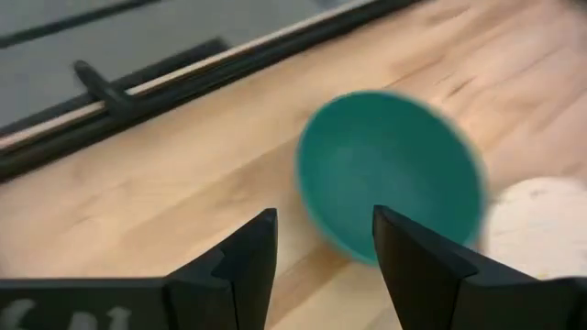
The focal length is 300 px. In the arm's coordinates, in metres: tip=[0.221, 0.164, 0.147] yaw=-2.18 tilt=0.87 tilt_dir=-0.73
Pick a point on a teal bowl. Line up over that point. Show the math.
Teal bowl: pixel (386, 155)
Going straight down, the gripper lands at: (281, 282)
Offset right in the picture ≈ 0.094 m
Offset up in the picture ≈ 0.113 m
Picture right, in the arm's axes = (cos(yaw), sin(yaw)) = (cos(-2.18), sin(-2.18)) = (-0.572, -0.820)
Picture up, in the arm's axes = (-sin(yaw), cos(yaw)) = (0.820, -0.572)
Move = offset right × picture right + offset up × picture up = 0.094 × (-0.572, -0.820) + 0.113 × (0.820, -0.572) = (0.039, -0.142) m
Target = tip + move = (0.221, 0.164) + (0.039, -0.142) = (0.260, 0.022) m
Length of the move = √(0.039² + (-0.142)²) = 0.147 m
Lined up already (within 0.02 m)? 0.147 ≥ 0.02, so no
